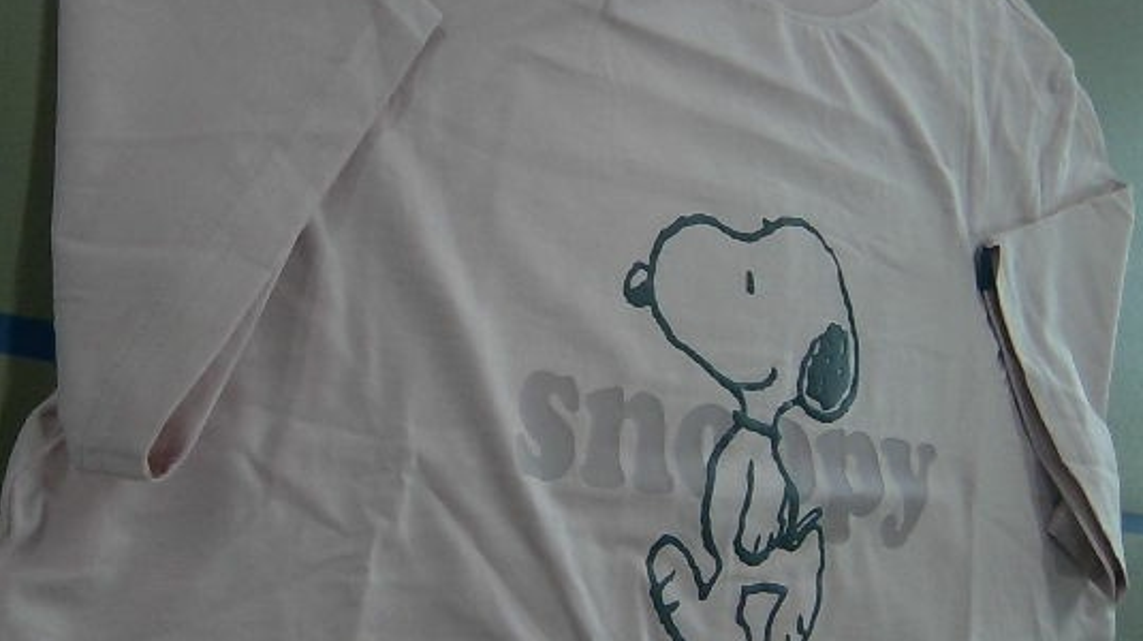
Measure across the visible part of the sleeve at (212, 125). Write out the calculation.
Real span ≈ 8.7 cm
Edges: (58, 121), (366, 130)
Span in pixels = √((366 - 58)² + (130 - 121)²) = 308 px
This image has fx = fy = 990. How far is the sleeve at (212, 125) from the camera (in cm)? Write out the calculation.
Depth = focal length · real span / span in pixels = 990 · 8.7 / 308 = 28.0 cm
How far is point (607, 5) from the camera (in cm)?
36.1
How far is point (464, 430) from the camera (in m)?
0.309
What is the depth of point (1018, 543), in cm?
44.5
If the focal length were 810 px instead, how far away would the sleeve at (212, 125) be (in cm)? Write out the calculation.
Depth = focal length · real span / span in pixels = 810 · 8.7 / 308 = 22.9 cm
